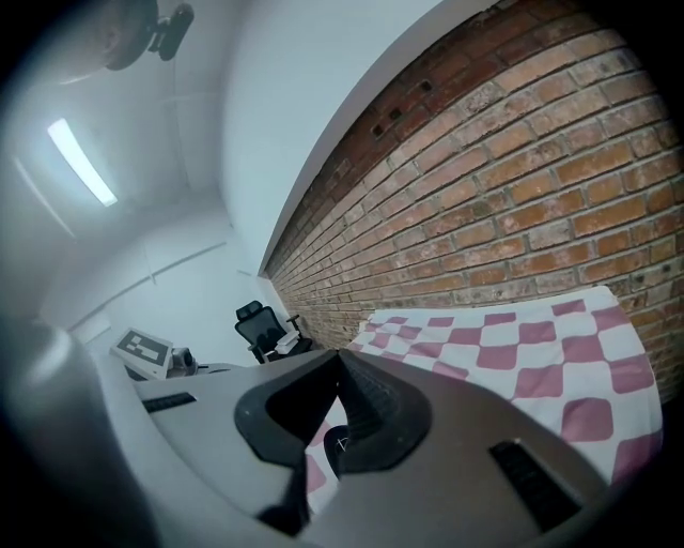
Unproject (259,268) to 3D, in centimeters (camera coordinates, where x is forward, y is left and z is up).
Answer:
(184.9, 102.4, 5.1)

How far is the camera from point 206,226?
2013 mm

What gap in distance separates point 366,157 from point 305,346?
1.695 m

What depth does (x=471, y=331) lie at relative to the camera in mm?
341

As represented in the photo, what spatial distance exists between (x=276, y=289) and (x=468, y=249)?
7.642ft

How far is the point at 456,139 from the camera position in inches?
10.96

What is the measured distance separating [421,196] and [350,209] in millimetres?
299

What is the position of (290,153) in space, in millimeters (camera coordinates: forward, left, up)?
(536, 207, 467)

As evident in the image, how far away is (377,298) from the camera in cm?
73.9

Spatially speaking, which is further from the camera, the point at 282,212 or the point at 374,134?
the point at 282,212

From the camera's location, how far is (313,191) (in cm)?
74.6

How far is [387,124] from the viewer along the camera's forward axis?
0.375 meters

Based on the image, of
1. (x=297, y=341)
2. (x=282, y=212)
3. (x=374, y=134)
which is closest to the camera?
(x=374, y=134)

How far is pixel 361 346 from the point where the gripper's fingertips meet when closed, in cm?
50.6

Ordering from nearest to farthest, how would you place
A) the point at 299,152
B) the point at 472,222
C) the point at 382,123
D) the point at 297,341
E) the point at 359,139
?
the point at 472,222 → the point at 382,123 → the point at 359,139 → the point at 299,152 → the point at 297,341

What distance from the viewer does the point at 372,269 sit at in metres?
0.687

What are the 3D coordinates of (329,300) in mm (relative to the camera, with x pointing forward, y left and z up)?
(1110, 92, -195)

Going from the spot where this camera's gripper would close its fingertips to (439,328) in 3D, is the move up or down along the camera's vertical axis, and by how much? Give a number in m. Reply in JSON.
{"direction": "down", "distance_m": 0.115}

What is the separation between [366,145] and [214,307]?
2.590 meters

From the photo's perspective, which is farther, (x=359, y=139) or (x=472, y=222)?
(x=359, y=139)

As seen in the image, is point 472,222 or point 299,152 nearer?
point 472,222

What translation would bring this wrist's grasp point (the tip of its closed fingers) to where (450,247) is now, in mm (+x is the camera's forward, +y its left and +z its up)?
(309, -318, 124)

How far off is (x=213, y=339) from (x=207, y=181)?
2.413 m

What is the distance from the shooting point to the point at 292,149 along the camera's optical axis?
517 mm

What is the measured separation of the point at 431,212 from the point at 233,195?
195.9cm

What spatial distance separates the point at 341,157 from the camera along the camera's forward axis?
54.6 centimetres

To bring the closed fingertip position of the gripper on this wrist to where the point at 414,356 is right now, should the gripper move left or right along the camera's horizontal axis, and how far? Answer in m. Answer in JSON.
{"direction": "right", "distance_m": 0.195}
